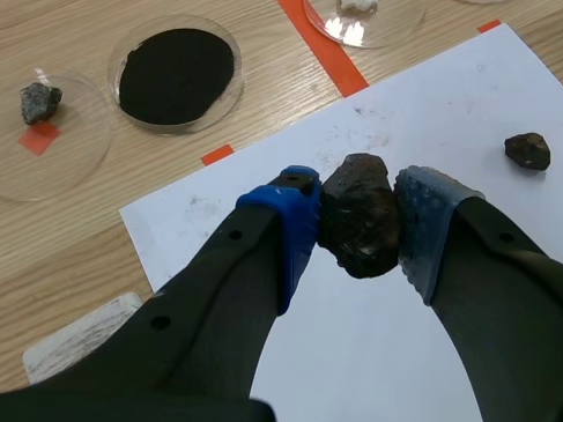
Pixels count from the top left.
Query: Depth of pixel [384, 287] from the viewer?
Options: 39.6 cm | 24.9 cm
Result: 24.9 cm
Query: quick q: the white streak plate near [78, 339] under 40 cm from the cam?
Options: No | Yes
Result: Yes
Query: Work out how far pixel [193, 243] is from the camera's viewpoint.
Options: 26.3 cm | 55.2 cm
Result: 26.3 cm
Query: Is pixel [173, 74] at a shallower depth than pixel [331, 221]?
Options: No | Yes
Result: No
Query: Find the depth of the dark brown lumpy mineral near [361, 231].
Options: 26.5 cm | 8.8 cm | 12.7 cm | 18.3 cm
Result: 12.7 cm
